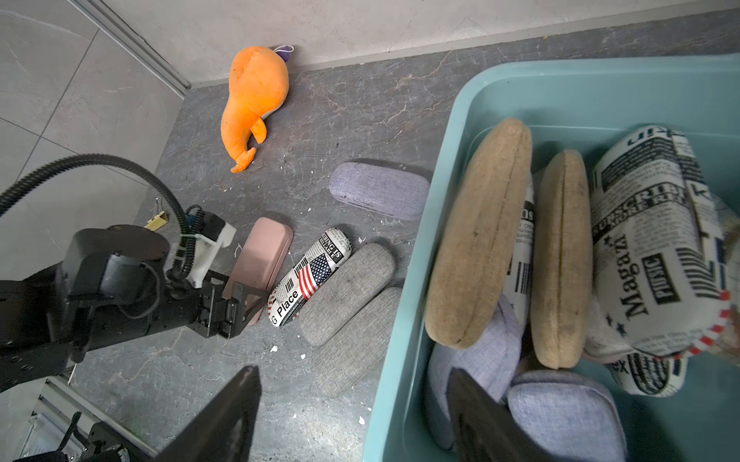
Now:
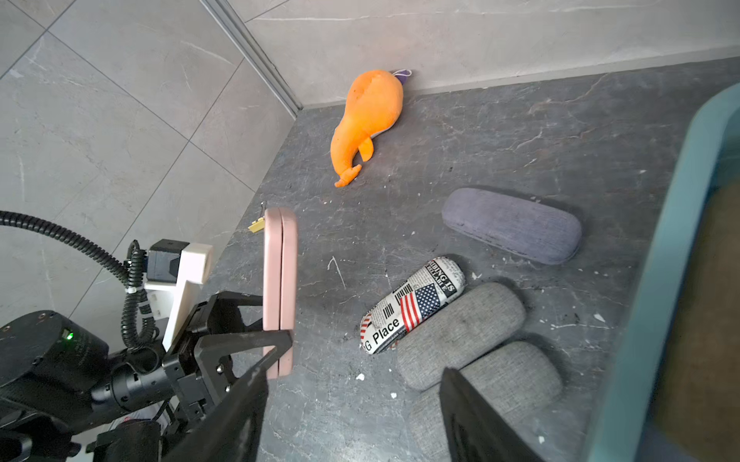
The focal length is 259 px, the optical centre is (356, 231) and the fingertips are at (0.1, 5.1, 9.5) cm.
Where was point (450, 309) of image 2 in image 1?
[338, 272]
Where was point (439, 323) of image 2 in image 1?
[330, 287]
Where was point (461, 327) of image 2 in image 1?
[347, 286]
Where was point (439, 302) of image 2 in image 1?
[330, 268]
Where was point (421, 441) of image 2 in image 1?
[322, 386]
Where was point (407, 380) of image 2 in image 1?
[309, 341]
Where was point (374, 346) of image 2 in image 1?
[279, 319]
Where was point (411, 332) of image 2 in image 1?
[309, 299]
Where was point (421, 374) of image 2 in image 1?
[318, 332]
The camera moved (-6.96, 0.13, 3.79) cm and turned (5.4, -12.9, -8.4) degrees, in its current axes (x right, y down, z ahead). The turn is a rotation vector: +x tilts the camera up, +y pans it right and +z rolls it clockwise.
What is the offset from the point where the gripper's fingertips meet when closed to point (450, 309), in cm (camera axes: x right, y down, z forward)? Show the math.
In image 1: (338, 272)
Lens distortion: small
Corrected for the turn = (338, 272) rotated by (-5.4, 12.9, 8.4) degrees = (389, 299)
Parallax in x = 389 − 450 = -61 px
Pixels from centre = 389 − 356 = 33 px
Depth = (focal length × move right − pixels from centre × move ahead) / parallax = (259 × (-6.96) − 33 × 3.79) / (-61) = (-1802.64 − 125.07) / (-61) = -1927.71 / (-61) = 31.6 cm
Right of the camera ≈ 11.5 cm
Down from the camera ≈ 8.9 cm
Offset = (right, down, depth) − fingertips = (11.5, 8.9, 31.6) − (0.1, 5.1, 9.5) = (11.4, 3.8, 22.1) cm
Between the fingers? no
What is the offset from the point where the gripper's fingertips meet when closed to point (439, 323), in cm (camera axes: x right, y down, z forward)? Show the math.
In image 1: (330, 287)
Lens distortion: small
Corrected for the turn = (330, 287) rotated by (-5.4, 12.9, 8.4) degrees = (379, 313)
Parallax in x = 379 − 439 = -60 px
Pixels from centre = 379 − 356 = 23 px
Depth = (focal length × move right − pixels from centre × move ahead) / parallax = (259 × (-6.96) − 23 × 3.79) / (-60) = (-1802.64 − 87.17) / (-60) = -1889.81 / (-60) = 31.5 cm
Right of the camera ≈ 10.1 cm
Down from the camera ≈ 10.5 cm
Offset = (right, down, depth) − fingertips = (10.1, 10.5, 31.5) − (0.1, 5.1, 9.5) = (10.0, 5.4, 22.0) cm
Between the fingers? no
